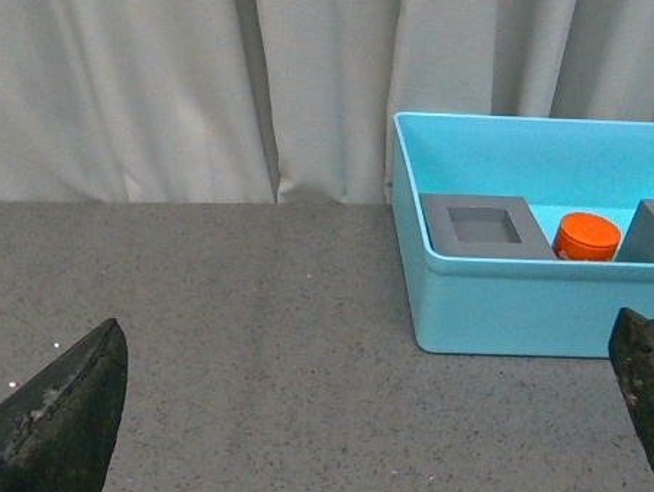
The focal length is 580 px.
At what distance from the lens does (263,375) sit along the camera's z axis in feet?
1.426

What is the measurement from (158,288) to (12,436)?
17.90 inches

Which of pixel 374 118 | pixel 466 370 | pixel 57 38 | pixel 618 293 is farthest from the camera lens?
pixel 374 118

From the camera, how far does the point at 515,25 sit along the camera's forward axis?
0.552 metres

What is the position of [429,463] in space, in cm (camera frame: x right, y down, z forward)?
(6.6, 14.0, 38.0)

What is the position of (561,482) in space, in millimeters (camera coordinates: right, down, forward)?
(148, 149, 374)

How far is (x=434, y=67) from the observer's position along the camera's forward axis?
0.549 m

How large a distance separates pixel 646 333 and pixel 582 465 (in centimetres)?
34.0

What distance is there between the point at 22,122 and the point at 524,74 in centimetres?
49.8

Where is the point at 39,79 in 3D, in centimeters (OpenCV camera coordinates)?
(-27.3, -15.9, 53.4)

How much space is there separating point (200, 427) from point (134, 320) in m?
0.126

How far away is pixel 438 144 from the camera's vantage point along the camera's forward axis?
601mm

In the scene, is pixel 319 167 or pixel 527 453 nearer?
pixel 527 453

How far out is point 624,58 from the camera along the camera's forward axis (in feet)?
1.878

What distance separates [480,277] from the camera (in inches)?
15.79

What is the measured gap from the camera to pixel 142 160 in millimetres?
597

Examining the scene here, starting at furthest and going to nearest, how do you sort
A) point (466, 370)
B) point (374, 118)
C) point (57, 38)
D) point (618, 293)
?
point (374, 118)
point (57, 38)
point (466, 370)
point (618, 293)

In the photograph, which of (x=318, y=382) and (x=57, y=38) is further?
(x=57, y=38)

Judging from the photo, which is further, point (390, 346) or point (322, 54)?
point (322, 54)

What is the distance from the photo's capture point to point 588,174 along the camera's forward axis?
0.628m

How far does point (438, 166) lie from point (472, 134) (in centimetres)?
4.7

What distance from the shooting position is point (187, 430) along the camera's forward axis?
0.391m

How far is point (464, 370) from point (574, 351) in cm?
8.9
